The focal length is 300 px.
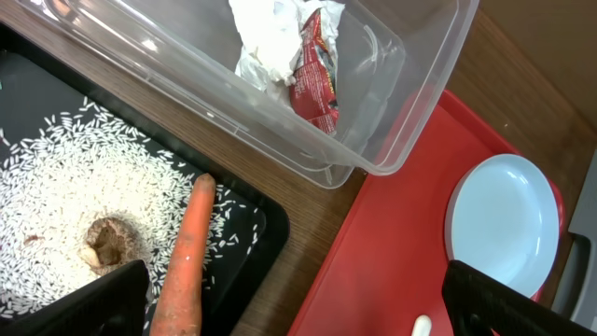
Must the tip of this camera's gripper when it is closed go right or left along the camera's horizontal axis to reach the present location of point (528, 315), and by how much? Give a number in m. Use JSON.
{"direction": "right", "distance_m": 0.048}

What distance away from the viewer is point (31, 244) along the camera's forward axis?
22.2cm

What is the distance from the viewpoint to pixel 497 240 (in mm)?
383

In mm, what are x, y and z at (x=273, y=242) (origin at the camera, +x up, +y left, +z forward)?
(-65, 23, 271)

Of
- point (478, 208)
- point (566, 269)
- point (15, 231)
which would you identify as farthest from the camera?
point (566, 269)

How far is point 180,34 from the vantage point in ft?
0.871

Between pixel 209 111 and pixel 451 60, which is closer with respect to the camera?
pixel 451 60

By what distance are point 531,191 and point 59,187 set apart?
0.522 meters

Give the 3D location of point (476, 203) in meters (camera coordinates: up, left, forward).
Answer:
(-0.042, -0.220, 0.373)

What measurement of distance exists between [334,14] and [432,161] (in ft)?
0.644

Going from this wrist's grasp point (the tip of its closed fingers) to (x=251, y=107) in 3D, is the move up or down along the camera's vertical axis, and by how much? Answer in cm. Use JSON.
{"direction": "up", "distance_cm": 8.4}

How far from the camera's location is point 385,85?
32.9 centimetres

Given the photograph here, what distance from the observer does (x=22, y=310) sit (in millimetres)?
219

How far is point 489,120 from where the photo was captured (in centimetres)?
39.1

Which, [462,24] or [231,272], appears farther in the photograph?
[231,272]

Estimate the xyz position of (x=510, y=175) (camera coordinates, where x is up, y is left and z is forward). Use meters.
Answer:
(-0.008, -0.277, 0.392)

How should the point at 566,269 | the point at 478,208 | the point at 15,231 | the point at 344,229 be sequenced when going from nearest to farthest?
the point at 15,231 → the point at 344,229 → the point at 478,208 → the point at 566,269

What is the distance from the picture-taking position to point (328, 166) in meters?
0.307

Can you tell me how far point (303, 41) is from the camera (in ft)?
0.795

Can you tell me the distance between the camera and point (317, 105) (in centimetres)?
24.9

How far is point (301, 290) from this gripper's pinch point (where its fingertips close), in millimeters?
221

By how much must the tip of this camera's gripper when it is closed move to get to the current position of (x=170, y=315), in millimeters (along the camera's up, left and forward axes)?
(-76, 96, 130)

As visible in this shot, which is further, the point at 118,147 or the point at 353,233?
the point at 353,233

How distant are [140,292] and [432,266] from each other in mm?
337

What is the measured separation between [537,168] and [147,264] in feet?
1.506

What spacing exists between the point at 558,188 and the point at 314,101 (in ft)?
1.366

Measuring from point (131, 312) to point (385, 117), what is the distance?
284 millimetres
